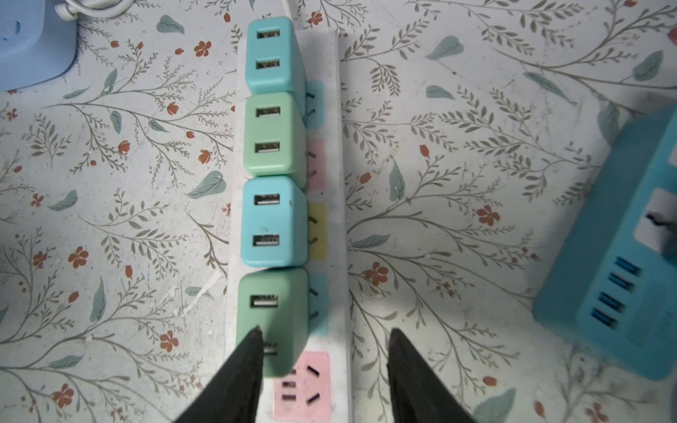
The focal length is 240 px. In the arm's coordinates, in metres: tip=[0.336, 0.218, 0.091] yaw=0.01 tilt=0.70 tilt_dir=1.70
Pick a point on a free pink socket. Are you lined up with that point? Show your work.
Free pink socket: at (302, 384)
Where the gripper would land if lowered straight down: (331, 315)
Offset right in the picture ≈ -0.017 m
Offset up in the picture ≈ -0.036 m
Picture right, in the arm's axes = (cos(yaw), sin(yaw)) = (cos(0.01), sin(0.01)) = (1.000, 0.010)
Picture up, in the arm's axes = (-sin(yaw), cos(yaw)) = (-0.010, 1.000)
Move = offset right · picture right + offset up · picture up = -0.017 · (1.000, 0.010) + (-0.036) · (-0.010, 1.000) = (-0.017, -0.036) m
Goal = tip + move = (0.336, 0.218) + (-0.017, -0.036) = (0.319, 0.182) m
Length of the move = √((-0.017)² + (-0.036)²) = 0.040 m
Lined up (within 0.02 m)? 0.040 ≥ 0.02, so no
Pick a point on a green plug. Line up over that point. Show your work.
Green plug: at (270, 307)
Where the gripper would land if lowered straight down: (331, 315)
Offset right in the picture ≈ -0.024 m
Offset up in the picture ≈ 0.011 m
Picture right, in the arm's axes = (cos(yaw), sin(yaw)) = (cos(0.01), sin(0.01)) = (1.000, 0.010)
Picture up, in the arm's axes = (-sin(yaw), cos(yaw)) = (-0.010, 1.000)
Move = offset right · picture right + offset up · picture up = -0.024 · (1.000, 0.010) + 0.011 · (-0.010, 1.000) = (-0.024, 0.011) m
Goal = tip + move = (0.336, 0.218) + (-0.024, 0.011) = (0.312, 0.229) m
Length of the move = √((-0.024)² + 0.011²) = 0.026 m
Lined up already (within 0.02 m)? 0.026 ≥ 0.02, so no
